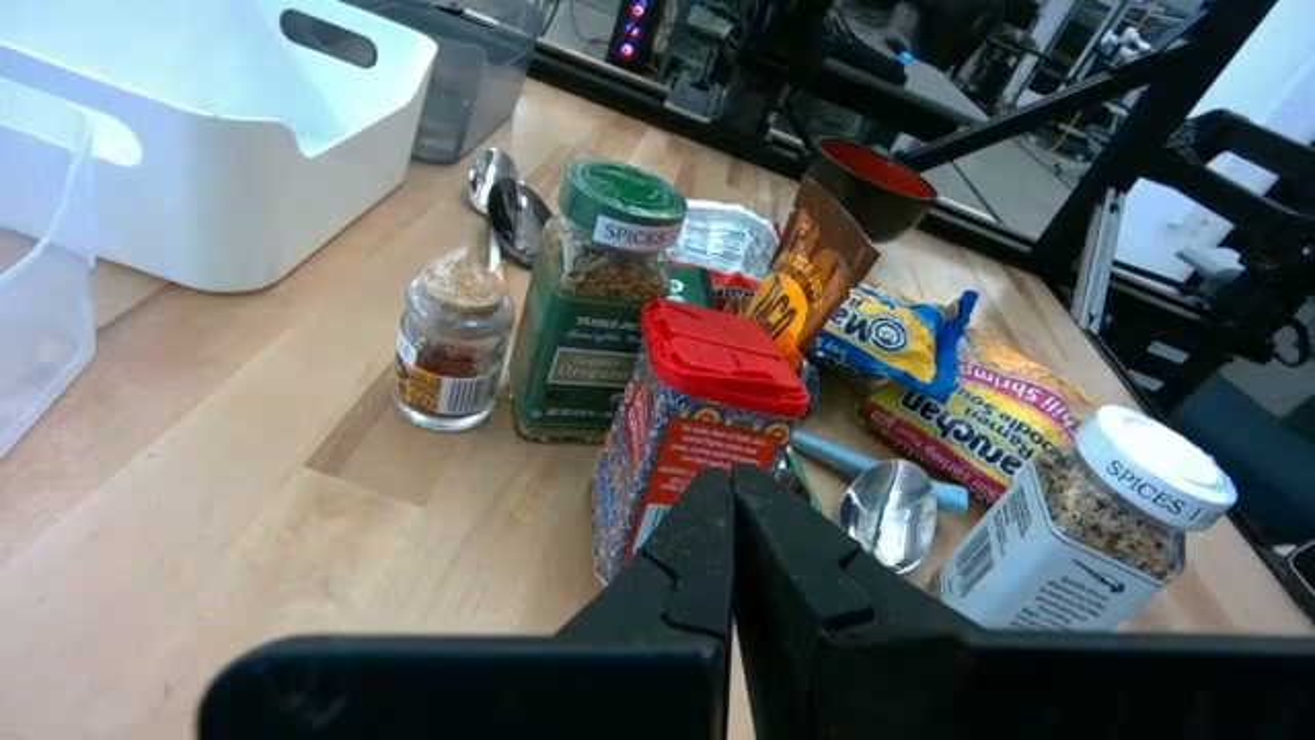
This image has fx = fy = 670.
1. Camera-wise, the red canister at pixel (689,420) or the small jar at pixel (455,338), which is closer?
the red canister
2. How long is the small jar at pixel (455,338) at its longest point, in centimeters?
6.8 centimeters
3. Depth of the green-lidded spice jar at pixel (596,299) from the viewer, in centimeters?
22.9 centimeters
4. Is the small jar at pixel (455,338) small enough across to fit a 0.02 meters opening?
no
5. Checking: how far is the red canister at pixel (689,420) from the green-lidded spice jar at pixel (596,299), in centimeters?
6.7 centimeters
